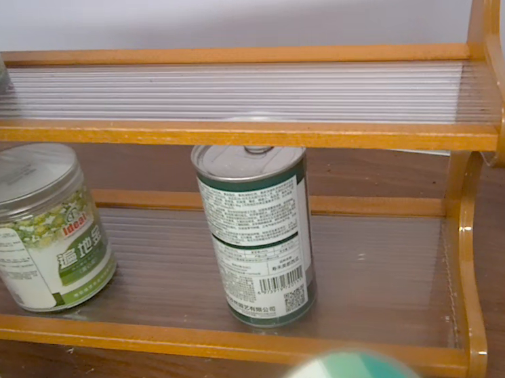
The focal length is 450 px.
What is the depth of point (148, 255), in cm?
42.7
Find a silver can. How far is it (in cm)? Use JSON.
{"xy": [255, 235], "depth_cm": 29.8}
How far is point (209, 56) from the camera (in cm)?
37.1
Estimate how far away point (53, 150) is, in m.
0.358
